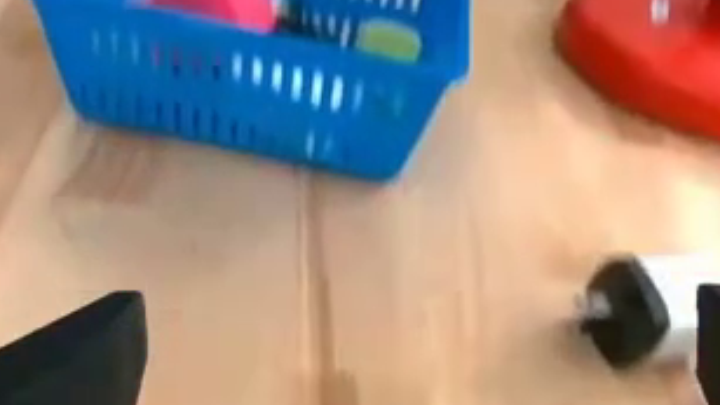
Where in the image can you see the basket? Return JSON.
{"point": [254, 78]}
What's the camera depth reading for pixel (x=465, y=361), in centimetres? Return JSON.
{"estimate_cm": 23.1}
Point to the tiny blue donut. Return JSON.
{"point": null}
